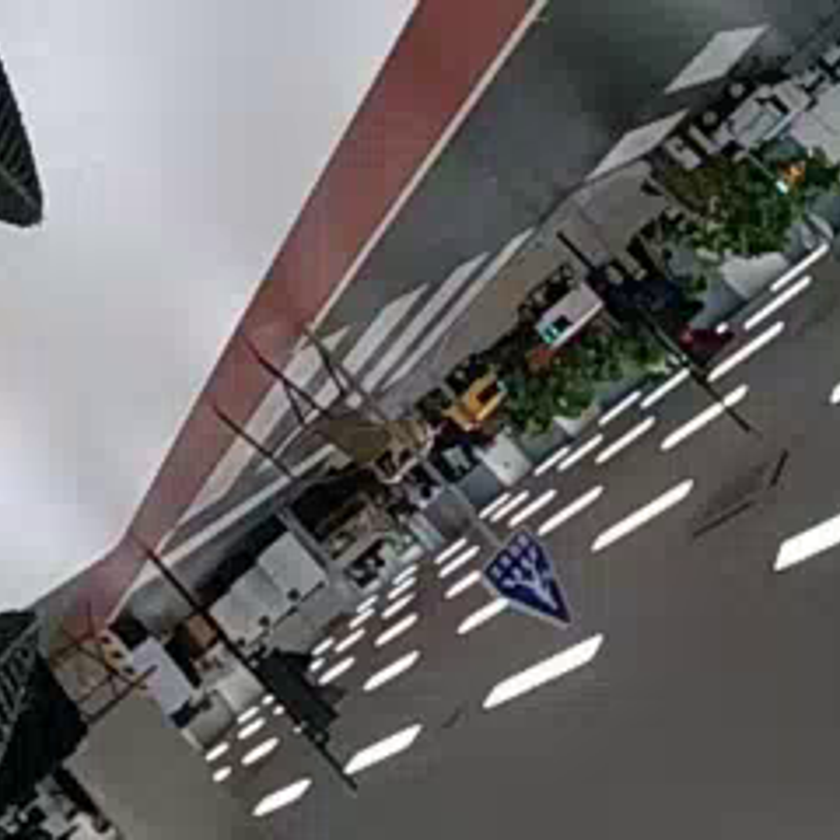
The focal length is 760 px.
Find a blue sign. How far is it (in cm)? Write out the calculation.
Pixel: (519, 568)
Opposite edges: (500, 549), (569, 618)
Apparent size = √((569 − 500)² + (618 − 549)²) = 98 px
Real size ≈ 46.1 cm
Depth = focal length × real size ÷ apparent size = 760 × 46.1 ÷ 98 = 357.5 cm
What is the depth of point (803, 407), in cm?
592.1
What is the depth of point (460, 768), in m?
5.279
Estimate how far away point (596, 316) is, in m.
9.514
